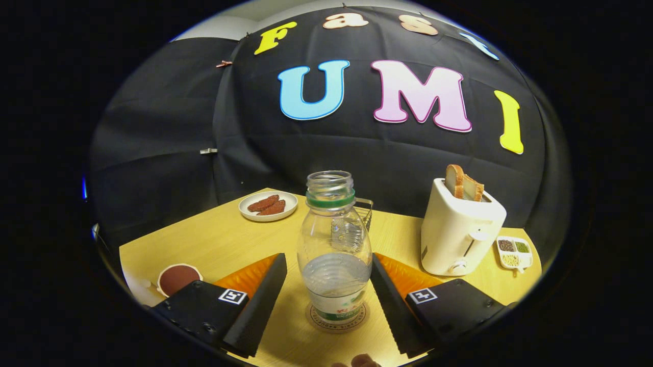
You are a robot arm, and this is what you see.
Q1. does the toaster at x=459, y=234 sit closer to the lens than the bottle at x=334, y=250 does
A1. No

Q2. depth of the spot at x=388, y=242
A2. 13.9 inches

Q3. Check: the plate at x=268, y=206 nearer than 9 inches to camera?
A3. No

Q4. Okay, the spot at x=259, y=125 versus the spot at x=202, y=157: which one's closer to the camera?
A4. The spot at x=259, y=125

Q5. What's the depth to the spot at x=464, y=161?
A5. 16.5 inches

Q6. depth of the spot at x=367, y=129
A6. 20.1 inches

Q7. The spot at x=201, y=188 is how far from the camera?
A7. 34.8 inches

